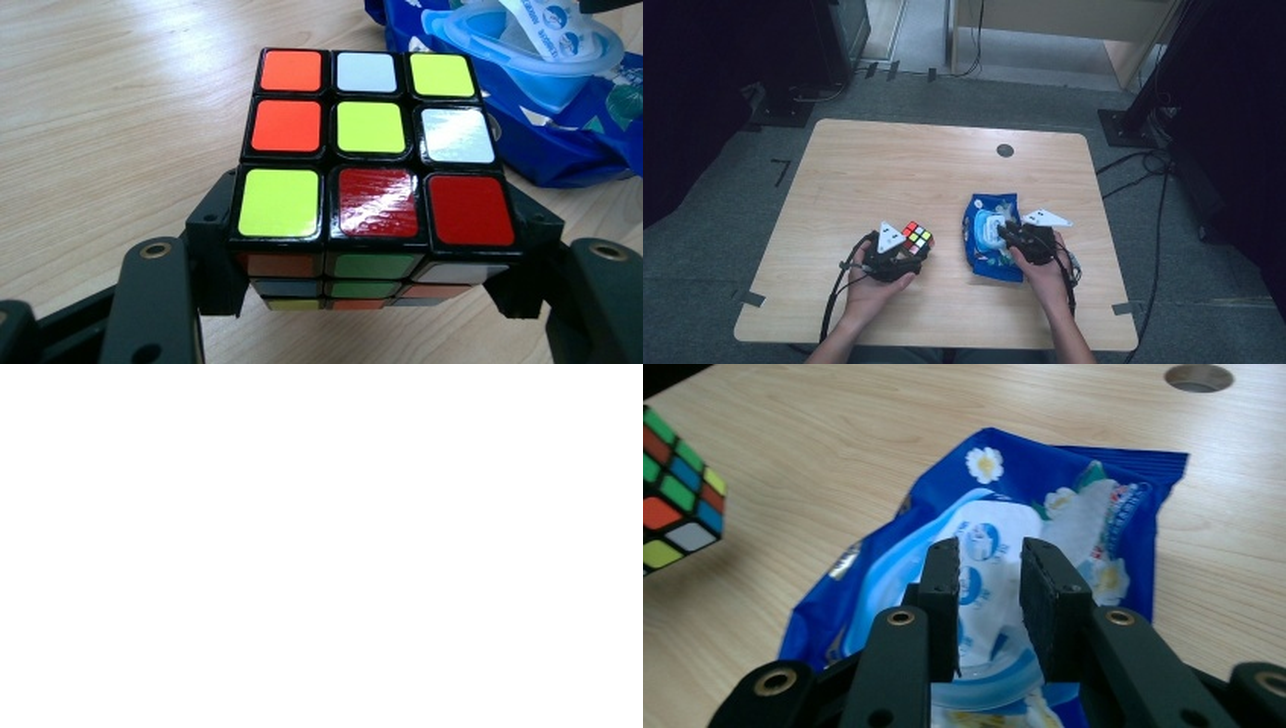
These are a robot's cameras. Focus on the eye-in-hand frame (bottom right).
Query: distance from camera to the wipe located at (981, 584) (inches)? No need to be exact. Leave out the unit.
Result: 4
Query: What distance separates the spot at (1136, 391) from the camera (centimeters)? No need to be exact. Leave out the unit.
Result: 27
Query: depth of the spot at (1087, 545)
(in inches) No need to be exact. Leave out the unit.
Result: 5
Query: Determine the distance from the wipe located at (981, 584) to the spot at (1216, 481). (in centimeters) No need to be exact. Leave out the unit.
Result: 19
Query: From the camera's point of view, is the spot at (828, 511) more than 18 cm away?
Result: yes
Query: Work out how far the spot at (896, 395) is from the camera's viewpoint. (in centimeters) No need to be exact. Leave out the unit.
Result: 32
